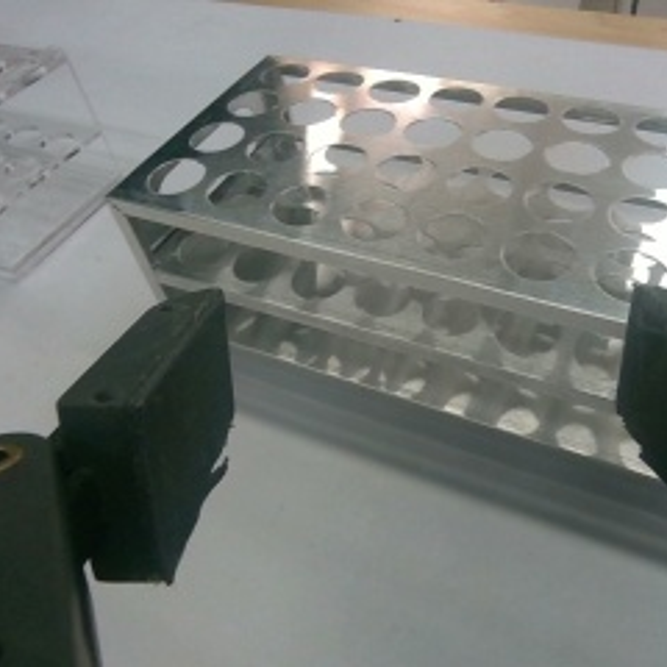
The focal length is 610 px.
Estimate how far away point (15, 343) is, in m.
0.252
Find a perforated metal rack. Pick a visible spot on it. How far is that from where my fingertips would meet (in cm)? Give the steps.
Where the fingertips would meet: at (430, 368), depth ≈ 11.2 cm
Perforated metal rack: at (437, 218), depth ≈ 16.7 cm
Ahead = object depth - fingertip depth = 16.7 - 11.2 = 5.5 cm
Right of the fingertips ≈ 0.6 cm
Down from the fingertips ≈ -3.8 cm
Distance = sqrt(ahead^2 + right^2 + down^2) = sqrt(5.5^2 + 0.6^2 + (-3.8)^2) = 6.7 cm
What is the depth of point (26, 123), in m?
0.312
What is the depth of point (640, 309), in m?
0.095
